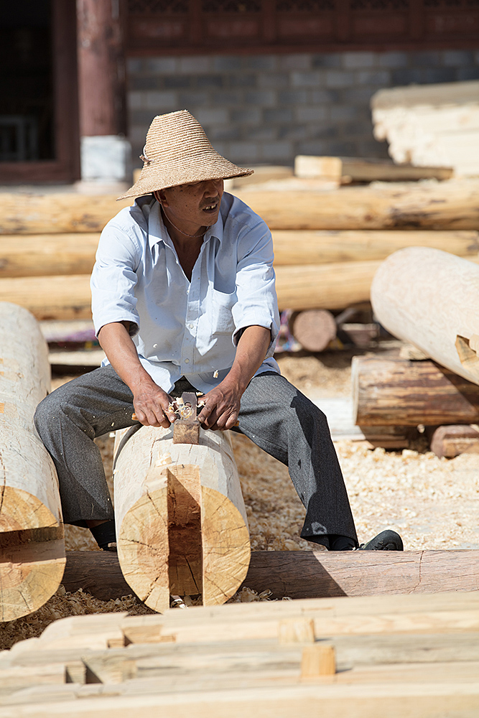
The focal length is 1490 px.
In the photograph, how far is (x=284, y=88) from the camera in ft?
68.1

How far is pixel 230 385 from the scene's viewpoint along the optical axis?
5414mm

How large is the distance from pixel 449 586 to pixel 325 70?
16.2m

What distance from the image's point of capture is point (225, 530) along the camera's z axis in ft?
15.6

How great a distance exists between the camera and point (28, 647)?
3.82 metres

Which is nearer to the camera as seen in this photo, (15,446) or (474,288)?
(15,446)

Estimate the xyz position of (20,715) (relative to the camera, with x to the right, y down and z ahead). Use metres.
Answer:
(-0.49, 0.80, 3.36)

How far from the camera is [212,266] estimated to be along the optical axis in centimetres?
625

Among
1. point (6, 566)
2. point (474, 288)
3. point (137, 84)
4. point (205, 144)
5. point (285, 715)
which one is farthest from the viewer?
point (137, 84)

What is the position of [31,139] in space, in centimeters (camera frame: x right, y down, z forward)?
(-416, -440, 2998)

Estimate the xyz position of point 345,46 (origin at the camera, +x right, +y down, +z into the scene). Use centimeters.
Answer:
(146, -428, 2047)

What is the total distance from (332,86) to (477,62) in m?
2.08

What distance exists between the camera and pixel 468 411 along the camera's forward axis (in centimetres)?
912

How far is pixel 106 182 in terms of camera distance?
1852cm

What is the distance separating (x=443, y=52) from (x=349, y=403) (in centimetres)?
1185

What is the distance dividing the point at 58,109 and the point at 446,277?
13816mm

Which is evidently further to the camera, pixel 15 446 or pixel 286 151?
pixel 286 151

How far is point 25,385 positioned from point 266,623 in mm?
3043

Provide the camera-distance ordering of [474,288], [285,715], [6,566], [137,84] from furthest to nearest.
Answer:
[137,84] > [474,288] > [6,566] > [285,715]

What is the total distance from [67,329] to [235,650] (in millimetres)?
11838

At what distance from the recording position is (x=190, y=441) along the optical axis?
5215 millimetres

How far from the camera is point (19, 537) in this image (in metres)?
4.93
